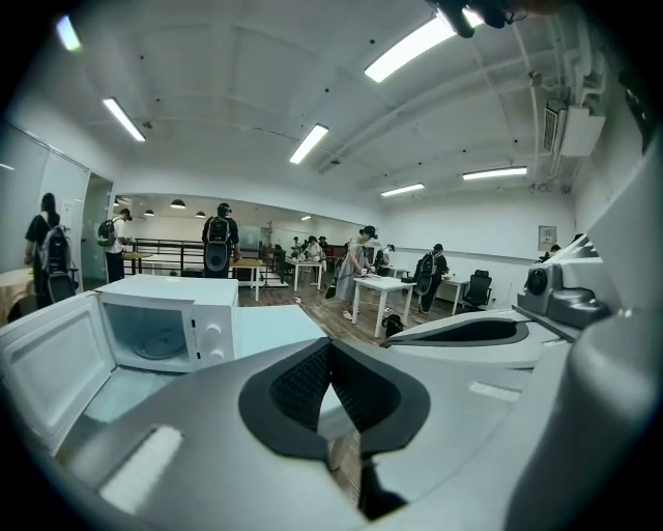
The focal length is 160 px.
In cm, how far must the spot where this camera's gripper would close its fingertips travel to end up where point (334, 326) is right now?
236.8

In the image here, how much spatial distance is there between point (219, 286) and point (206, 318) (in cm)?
16.6

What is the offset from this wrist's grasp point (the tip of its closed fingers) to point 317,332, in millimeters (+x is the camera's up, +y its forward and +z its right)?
(-289, 608, -72)

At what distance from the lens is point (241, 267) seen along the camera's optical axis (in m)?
2.738

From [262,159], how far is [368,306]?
4276 millimetres

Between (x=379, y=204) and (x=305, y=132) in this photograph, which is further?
(x=379, y=204)

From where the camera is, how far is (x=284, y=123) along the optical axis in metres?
2.398

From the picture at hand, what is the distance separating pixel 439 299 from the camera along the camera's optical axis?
3.714 m

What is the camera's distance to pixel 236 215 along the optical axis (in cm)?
403.7

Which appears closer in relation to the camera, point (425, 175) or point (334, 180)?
point (425, 175)

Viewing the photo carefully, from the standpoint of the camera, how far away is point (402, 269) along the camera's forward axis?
15.558 feet

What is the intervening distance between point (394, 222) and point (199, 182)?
225.81 inches

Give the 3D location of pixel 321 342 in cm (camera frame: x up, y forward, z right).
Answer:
(-5.4, 9.8, -0.6)

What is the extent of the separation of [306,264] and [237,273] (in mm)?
1734

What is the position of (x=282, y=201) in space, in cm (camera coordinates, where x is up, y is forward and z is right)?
(154.2, 375.5, -123.8)

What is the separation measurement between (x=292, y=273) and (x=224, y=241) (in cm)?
299.2

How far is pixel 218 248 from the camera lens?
1977 mm

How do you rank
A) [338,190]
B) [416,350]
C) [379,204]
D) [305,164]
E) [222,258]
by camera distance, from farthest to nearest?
[379,204] > [338,190] > [305,164] > [222,258] > [416,350]

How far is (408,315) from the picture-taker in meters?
2.809

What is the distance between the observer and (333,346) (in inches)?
3.80

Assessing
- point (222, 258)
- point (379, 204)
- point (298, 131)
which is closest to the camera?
point (222, 258)

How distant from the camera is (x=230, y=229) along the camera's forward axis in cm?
209.8

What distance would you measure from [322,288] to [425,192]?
416.9cm

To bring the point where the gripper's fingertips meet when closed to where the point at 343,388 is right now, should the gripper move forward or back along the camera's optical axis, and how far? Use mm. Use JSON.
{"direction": "back", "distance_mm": 27}

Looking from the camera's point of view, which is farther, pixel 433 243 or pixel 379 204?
pixel 379 204

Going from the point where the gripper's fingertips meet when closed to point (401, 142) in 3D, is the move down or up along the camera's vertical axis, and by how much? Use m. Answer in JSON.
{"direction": "up", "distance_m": 2.431}

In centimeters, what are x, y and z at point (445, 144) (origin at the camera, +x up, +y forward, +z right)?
(225.1, 216.2, 221.0)
